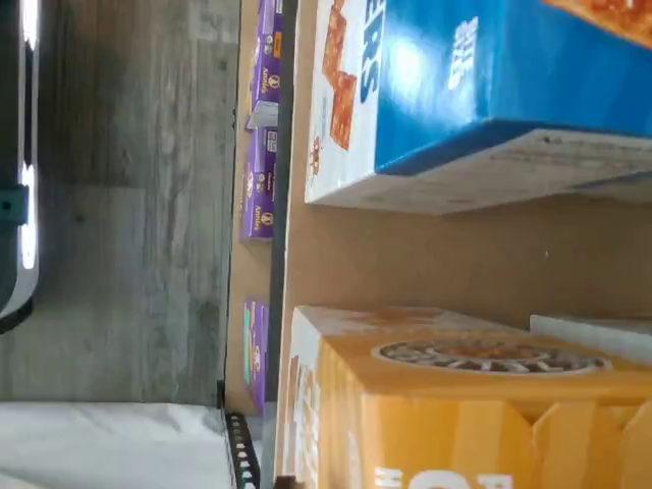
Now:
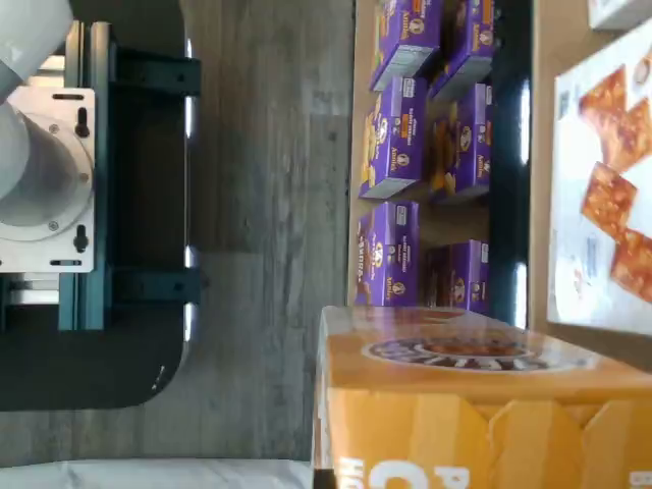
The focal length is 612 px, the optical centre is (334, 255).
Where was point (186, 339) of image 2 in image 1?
[27, 267]
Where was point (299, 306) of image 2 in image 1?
[184, 244]
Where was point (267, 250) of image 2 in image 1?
[149, 184]
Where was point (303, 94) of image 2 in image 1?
[190, 17]
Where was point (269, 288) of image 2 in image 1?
[151, 225]
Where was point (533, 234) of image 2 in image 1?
[294, 107]
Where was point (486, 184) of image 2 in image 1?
hidden
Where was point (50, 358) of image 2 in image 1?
out of view
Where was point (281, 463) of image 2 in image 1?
[161, 406]
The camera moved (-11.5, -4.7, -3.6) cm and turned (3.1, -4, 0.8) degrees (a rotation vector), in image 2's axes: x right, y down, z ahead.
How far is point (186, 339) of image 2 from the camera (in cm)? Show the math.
Match in image 1: (27, 267)
Lens distortion: small
Corrected for the turn = (27, 267) rotated by (-3.1, 4, -0.8) degrees = (78, 303)
Parallax in x = 78 − 186 = -108 px
Pixels from centre = 78 − 334 = -256 px
Depth = (focal length × move right − pixels from centre × move ahead) / parallax = (612 × (-11.5) − (-256) × (-3.6)) / (-108) = (-7038 − 921.6) / (-108) = -7959.6 / (-108) = 73.7 cm
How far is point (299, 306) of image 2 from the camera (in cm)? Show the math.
Match in image 1: (184, 244)
Lens distortion: small
Corrected for the turn = (184, 244) rotated by (-3.1, 4, -0.8) degrees = (229, 279)
Parallax in x = 229 − 299 = -70 px
Pixels from centre = 229 − 334 = -105 px
Depth = (focal length × move right − pixels from centre × move ahead) / parallax = (612 × (-11.5) − (-105) × (-3.6)) / (-70) = (-7038 − 378) / (-70) = -7416 / (-70) = 105.9 cm
